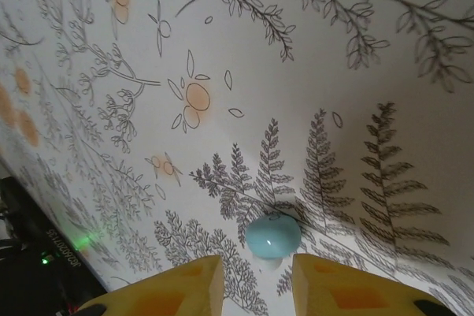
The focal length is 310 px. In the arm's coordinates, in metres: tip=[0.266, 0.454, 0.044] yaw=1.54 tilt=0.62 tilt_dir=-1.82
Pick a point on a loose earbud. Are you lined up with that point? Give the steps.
Loose earbud: at (272, 236)
Going straight down, the gripper lands at: (285, 241)
Error right in the picture ≈ -0.004 m
Error up in the picture ≈ 0.002 m
Picture right, in the arm's axes = (cos(yaw), sin(yaw)) = (cos(1.54), sin(1.54)) = (0.031, 1.000)
Picture up, in the arm's axes = (-sin(yaw), cos(yaw)) = (-1.000, 0.031)
Move = error right * picture right + error up * picture up = -0.004 * (0.031, 1.000) + 0.002 * (-1.000, 0.031) = (-0.002, -0.004) m
Target = tip + move = (0.266, 0.454) + (-0.002, -0.004) = (0.264, 0.450) m
Length of the move = sqrt((-0.002)^2 + (-0.004)^2) = 0.004 m
Lined up (within 0.02 m)? 0.004 < 0.02, so yes
